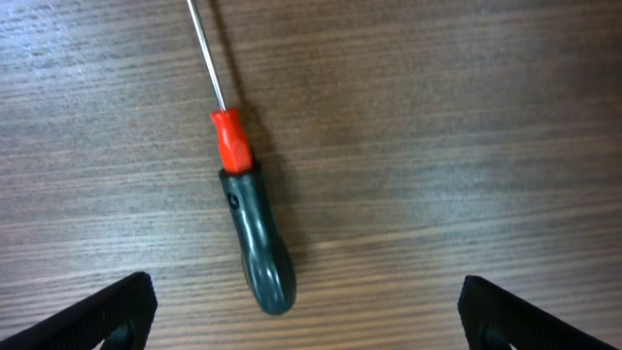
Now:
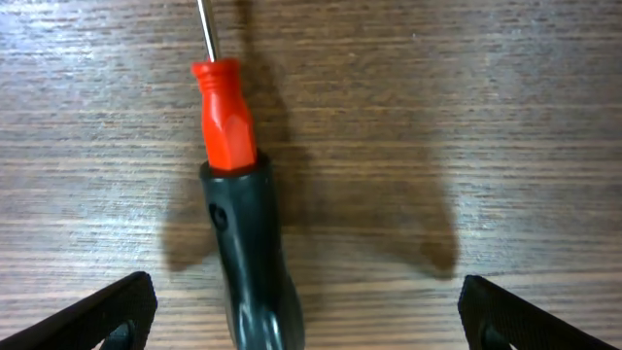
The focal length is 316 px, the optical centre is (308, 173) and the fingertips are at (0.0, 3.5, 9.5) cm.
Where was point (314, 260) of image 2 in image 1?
[297, 228]
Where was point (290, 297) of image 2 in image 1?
[282, 253]
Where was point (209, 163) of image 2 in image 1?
[224, 169]
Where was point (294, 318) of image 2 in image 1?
[287, 265]
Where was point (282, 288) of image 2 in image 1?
[276, 246]
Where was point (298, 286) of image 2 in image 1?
[289, 247]
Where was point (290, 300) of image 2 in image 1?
[282, 255]
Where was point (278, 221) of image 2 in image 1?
[268, 203]
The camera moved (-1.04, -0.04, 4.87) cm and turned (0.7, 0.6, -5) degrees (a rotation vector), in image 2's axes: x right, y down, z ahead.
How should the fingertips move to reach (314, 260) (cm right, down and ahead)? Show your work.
Same point in image 1: (297, 228)
Lens distortion: small
With the camera's turn undone = (297, 228) rotated by (-0.7, -0.6, 5) degrees = (289, 231)
Parallax in y = 231 - 260 = -29 px
Pixels from centre = 231 - 173 = 58 px
Depth = (focal length · move down - pixels from centre · move ahead) / parallax = (316 · (-0.04) - 58 · 4.87) / (-29) = (-12.64 - 282.46) / (-29) = -295.1 / (-29) = 10.2 cm
Right of the camera = (x - centre x) · depth / focal length = (314 - 308) · 10.2 / 316 = 0.2 cm
Down from the camera = (y - centre y) · depth / focal length = (260 - 173) · 10.2 / 316 = 2.8 cm
From the fingertips = (right, down, depth) - fingertips = (0.2, 2.8, 10.2) - (0.0, 3.5, 9.5) = (0.2, -0.7, 0.7) cm
Between the fingers? maybe
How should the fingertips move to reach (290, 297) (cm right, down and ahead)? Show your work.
Same point in image 1: (282, 253)
Lens distortion: small
With the camera's turn undone = (282, 253) rotated by (-0.7, -0.6, 5) degrees = (272, 254)
Parallax in y = 254 - 297 = -43 px
Pixels from centre = 254 - 173 = 81 px
Depth = (focal length · move down - pixels from centre · move ahead) / parallax = (316 · (-0.04) - 81 · 4.87) / (-43) = (-12.64 - 394.47) / (-43) = -407.11 / (-43) = 9.5 cm
Right of the camera = (x - centre x) · depth / focal length = (290 - 308) · 9.5 / 316 = -0.5 cm
Down from the camera = (y - centre y) · depth / focal length = (297 - 173) · 9.5 / 316 = 3.7 cm
From the fingertips = (right, down, depth) - fingertips = (-0.5, 3.7, 9.5) - (0.0, 3.5, 9.5) = (-0.5, 0.2, 0.0) cm
Between the fingers? yes
